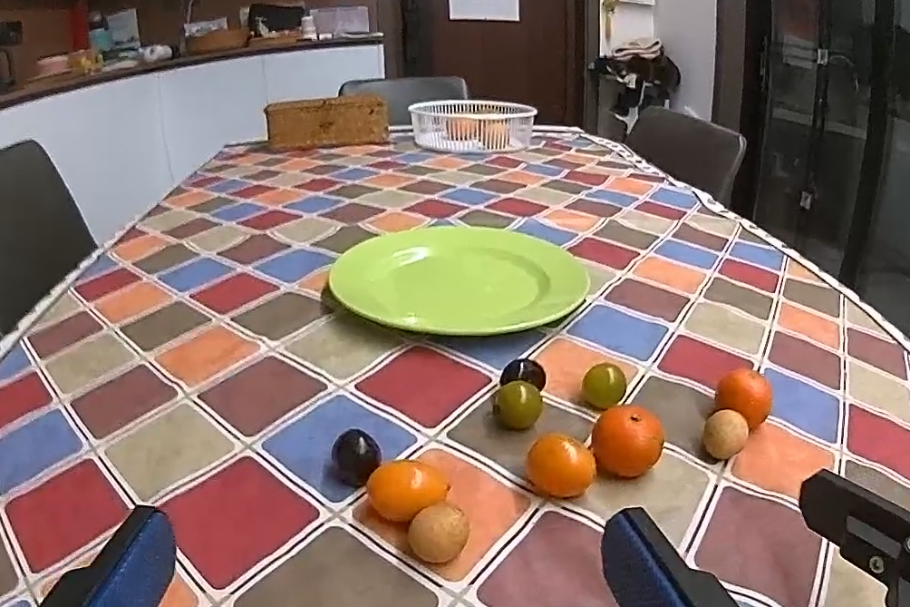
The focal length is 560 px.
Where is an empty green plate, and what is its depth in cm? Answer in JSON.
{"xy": [459, 281], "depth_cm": 48.7}
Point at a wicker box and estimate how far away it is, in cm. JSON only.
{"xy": [325, 120], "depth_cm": 107.5}
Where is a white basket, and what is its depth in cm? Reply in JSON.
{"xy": [473, 120], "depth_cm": 94.9}
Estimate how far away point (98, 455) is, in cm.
31.4
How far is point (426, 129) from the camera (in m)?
1.012
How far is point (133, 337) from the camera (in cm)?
44.3
